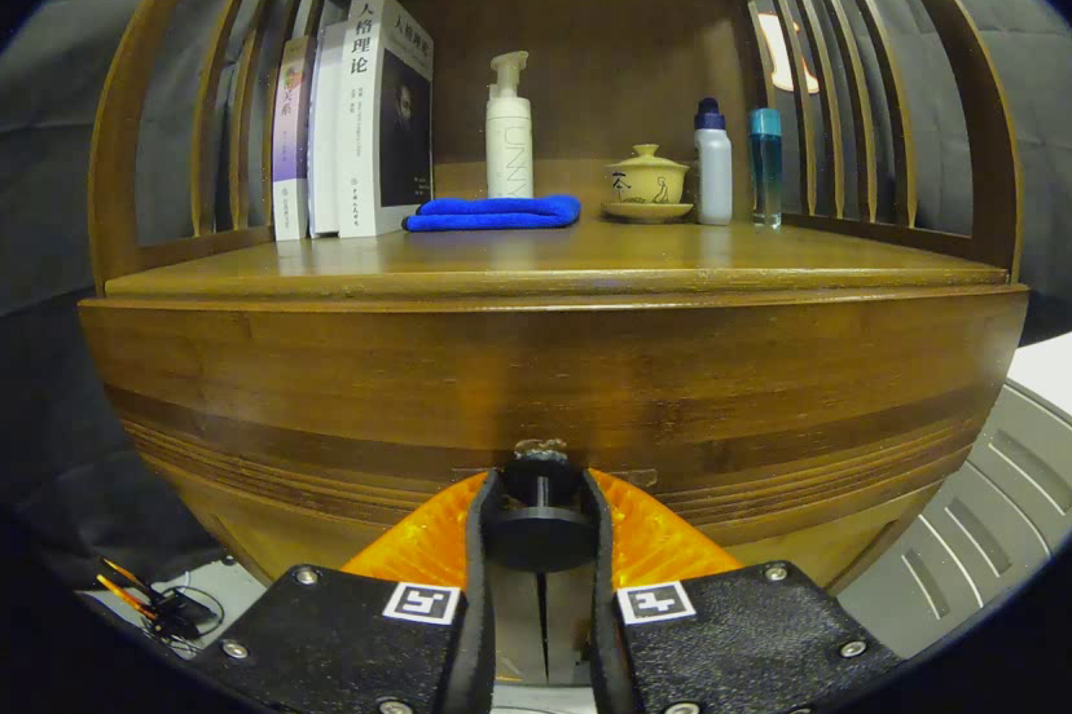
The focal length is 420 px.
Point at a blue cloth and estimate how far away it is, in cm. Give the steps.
Pixel: (444, 212)
Edges: (406, 217), (578, 210)
Span in pixels = sqrt((578 - 406)**2 + (217 - 210)**2) = 172 px
Actual span ~ 14.4 cm
Depth = focal length * actual span / span in pixels = 420 * 14.4 / 172 = 35.2 cm
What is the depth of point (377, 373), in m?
0.146
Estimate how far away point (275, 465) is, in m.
0.163
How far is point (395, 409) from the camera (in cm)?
15.0
